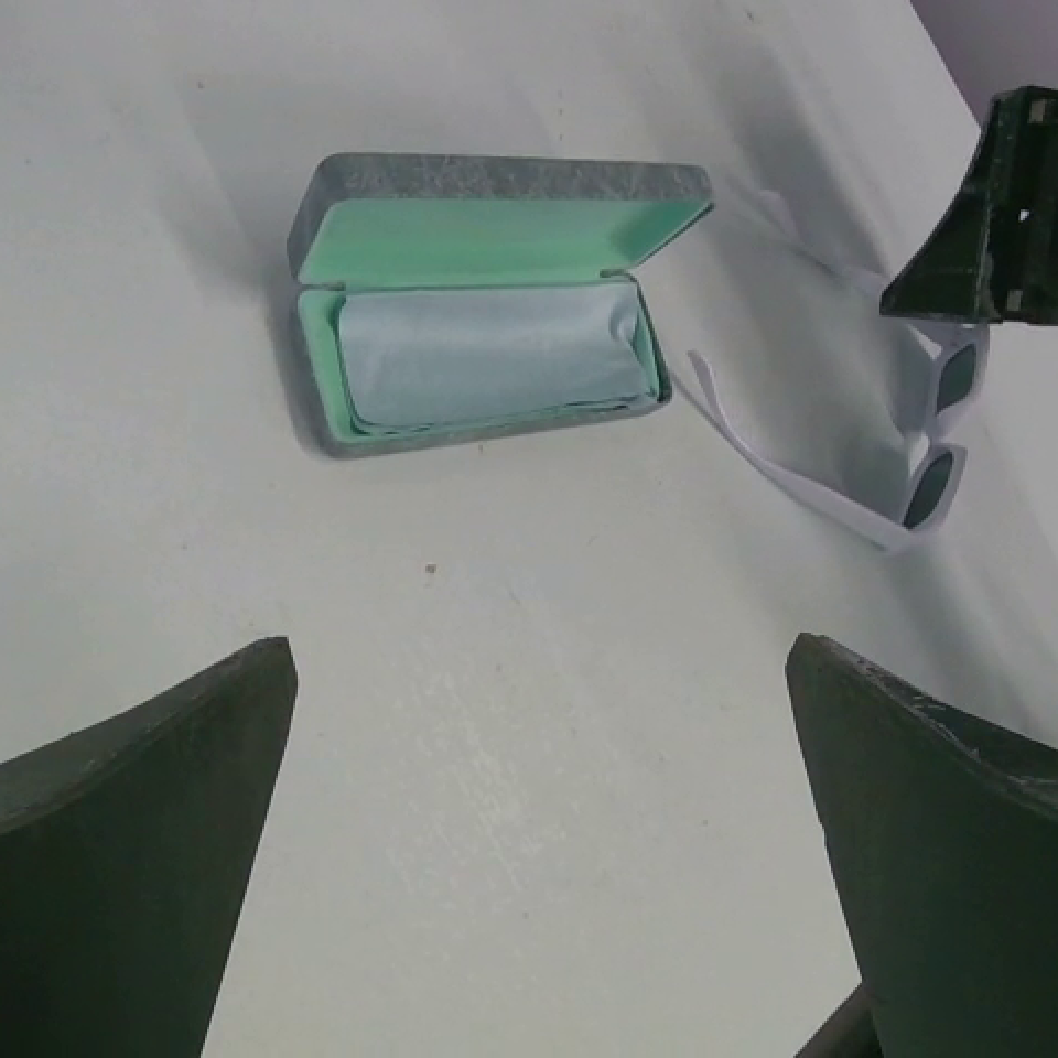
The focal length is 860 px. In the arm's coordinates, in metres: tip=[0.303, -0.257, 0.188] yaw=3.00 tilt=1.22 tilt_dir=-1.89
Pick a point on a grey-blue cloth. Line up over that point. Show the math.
Grey-blue cloth: pixel (435, 358)
Spot straight below the gripper: (324, 722)
Error right in the picture ≈ 0.034 m
Error up in the picture ≈ 0.149 m
Picture right, in the arm's axes = (cos(yaw), sin(yaw)) = (cos(3.00), sin(3.00)) = (-0.990, 0.141)
Picture up, in the arm's axes = (-sin(yaw), cos(yaw)) = (-0.141, -0.990)
Move = error right × picture right + error up × picture up = 0.034 × (-0.990, 0.141) + 0.149 × (-0.141, -0.990) = (-0.055, -0.143) m
Target = tip + move = (0.303, -0.257) + (-0.055, -0.143) = (0.248, -0.400) m
Length of the move = √((-0.055)² + (-0.143)²) = 0.153 m
Already lined up (within 0.02 m)? 0.153 ≥ 0.02, so no
